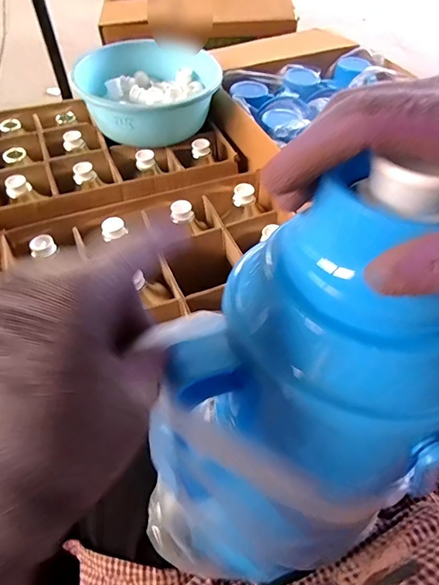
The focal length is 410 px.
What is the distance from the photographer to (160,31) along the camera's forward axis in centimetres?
143.0

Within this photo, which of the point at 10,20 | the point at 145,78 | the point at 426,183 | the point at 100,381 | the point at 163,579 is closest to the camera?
the point at 100,381

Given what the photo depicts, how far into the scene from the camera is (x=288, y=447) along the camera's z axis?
22.4cm

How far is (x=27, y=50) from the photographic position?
2.004 m

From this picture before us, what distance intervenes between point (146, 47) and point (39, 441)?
4.221 ft

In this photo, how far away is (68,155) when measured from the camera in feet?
3.401

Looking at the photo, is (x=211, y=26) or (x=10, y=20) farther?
(x=10, y=20)

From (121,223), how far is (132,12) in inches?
42.38

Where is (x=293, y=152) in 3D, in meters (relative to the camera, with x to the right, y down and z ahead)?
(0.030, -0.057, 0.167)

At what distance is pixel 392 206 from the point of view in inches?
7.17

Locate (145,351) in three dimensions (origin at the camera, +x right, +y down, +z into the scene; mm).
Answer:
(-38, 30, 208)

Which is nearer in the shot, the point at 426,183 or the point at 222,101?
the point at 426,183

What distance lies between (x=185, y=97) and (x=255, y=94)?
0.634 feet

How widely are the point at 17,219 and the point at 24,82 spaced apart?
154.8 centimetres

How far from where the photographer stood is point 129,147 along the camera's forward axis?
3.513 feet

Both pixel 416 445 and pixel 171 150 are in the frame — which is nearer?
pixel 416 445

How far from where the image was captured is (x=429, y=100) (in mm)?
146

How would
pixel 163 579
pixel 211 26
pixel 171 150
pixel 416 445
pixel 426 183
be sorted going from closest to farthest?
1. pixel 426 183
2. pixel 416 445
3. pixel 163 579
4. pixel 171 150
5. pixel 211 26

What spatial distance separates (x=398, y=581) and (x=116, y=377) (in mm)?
199

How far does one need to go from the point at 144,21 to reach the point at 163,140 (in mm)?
706

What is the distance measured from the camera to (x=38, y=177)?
0.980m

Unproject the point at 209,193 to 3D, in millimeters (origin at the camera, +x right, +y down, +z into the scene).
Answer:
(-23, -226, 933)

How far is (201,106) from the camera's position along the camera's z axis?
107.7 cm
